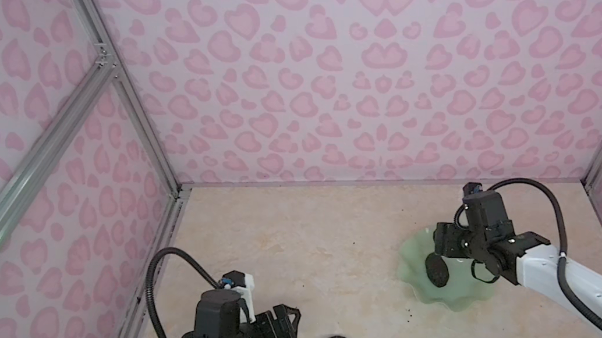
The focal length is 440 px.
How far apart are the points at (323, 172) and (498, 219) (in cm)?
63.6
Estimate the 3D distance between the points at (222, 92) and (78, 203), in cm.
39.9
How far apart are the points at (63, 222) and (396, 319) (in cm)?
69.9
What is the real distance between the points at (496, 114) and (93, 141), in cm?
93.7
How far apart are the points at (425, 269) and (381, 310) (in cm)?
14.9
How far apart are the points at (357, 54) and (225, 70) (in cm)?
30.7
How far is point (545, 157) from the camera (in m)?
1.215
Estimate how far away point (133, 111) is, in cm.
104.8
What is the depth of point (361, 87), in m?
1.044
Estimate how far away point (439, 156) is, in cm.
120.2
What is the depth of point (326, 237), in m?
1.122
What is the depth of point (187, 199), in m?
1.211
